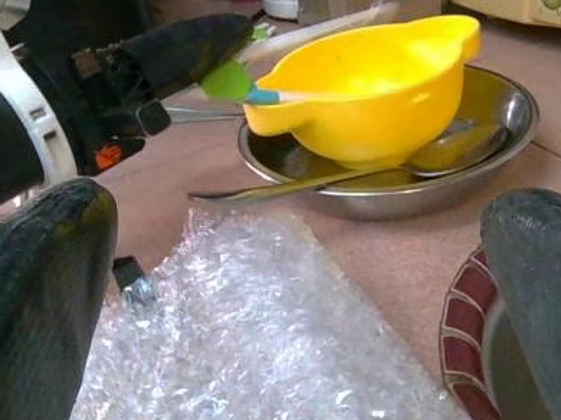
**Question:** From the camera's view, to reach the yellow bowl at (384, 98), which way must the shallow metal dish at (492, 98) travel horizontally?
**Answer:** left

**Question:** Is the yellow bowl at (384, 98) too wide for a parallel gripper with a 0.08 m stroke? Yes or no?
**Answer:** yes

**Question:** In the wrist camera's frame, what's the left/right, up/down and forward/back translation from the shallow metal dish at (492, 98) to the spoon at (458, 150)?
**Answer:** left by 0.024 m, then down by 0.029 m, then back by 0.017 m

